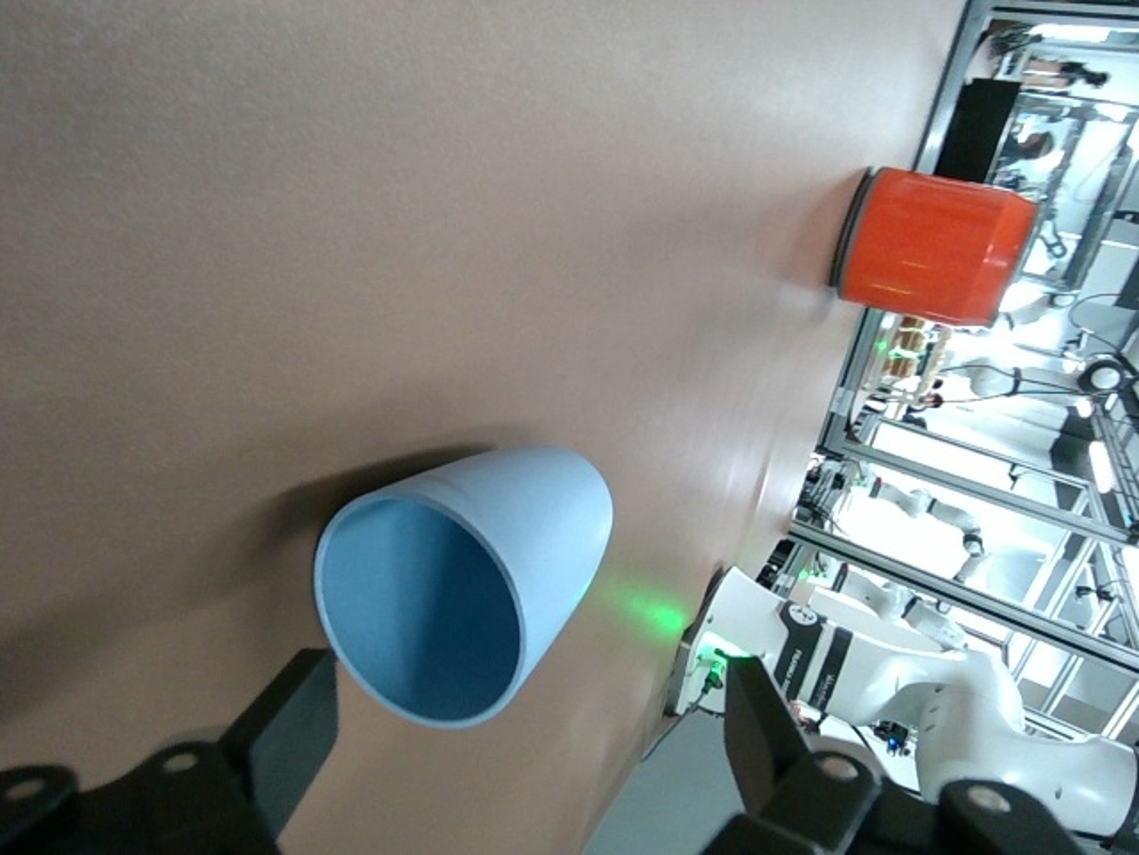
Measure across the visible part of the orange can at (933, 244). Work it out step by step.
Actual size ≈ 17.3 cm
Edge pixels: (918, 314), (949, 178)
Apparent size = √((949 - 918)² + (314 - 178)²) = 139 px
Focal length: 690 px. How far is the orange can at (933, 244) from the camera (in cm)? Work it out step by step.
Depth = focal length · actual size / apparent size = 690 · 17.3 / 139 = 85.9 cm
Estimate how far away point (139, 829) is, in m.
0.097
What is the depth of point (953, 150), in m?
1.798
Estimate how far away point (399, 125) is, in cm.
19.4
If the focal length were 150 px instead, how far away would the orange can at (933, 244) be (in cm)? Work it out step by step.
Depth = focal length · actual size / apparent size = 150 · 17.3 / 139 = 18.7 cm
